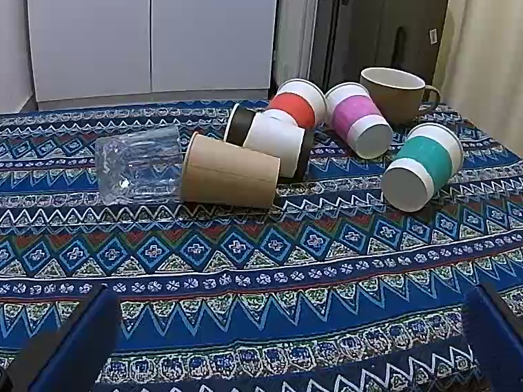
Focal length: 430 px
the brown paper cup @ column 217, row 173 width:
56 mm
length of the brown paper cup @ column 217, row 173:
86 mm
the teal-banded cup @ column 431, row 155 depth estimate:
427 mm
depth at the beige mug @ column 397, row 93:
585 mm
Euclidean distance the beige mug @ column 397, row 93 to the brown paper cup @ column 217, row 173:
316 mm
